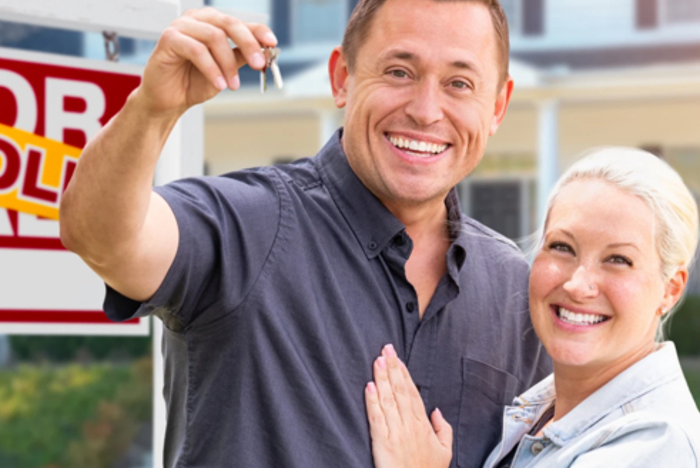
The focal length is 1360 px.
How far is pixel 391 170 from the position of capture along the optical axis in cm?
239

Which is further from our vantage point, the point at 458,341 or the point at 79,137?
the point at 79,137

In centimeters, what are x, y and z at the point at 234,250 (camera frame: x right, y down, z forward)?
(-18, 3, 216)

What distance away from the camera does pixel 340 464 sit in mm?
2241

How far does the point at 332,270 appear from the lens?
7.58 feet

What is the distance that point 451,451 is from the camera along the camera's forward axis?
7.86 feet

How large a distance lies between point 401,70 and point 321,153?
24cm

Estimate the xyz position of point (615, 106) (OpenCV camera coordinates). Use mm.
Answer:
(3707, -1786, 19094)

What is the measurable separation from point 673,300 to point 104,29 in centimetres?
152

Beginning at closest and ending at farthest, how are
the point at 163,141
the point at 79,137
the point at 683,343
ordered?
1. the point at 163,141
2. the point at 79,137
3. the point at 683,343

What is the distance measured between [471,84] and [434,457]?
0.65 meters

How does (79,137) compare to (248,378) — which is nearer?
(248,378)

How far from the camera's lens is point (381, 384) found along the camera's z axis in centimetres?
231

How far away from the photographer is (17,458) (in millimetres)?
15704

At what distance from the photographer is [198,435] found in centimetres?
222

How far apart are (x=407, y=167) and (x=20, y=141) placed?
1187 mm

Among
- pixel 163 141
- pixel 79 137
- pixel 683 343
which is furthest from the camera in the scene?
pixel 683 343

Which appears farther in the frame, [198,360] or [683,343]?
[683,343]

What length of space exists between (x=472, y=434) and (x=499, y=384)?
107mm

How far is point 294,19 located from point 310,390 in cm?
1785

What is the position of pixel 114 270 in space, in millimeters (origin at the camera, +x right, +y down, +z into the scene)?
(-340, 53, 1955)

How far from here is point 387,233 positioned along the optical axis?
2.40 metres

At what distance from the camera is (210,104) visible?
57.4 feet
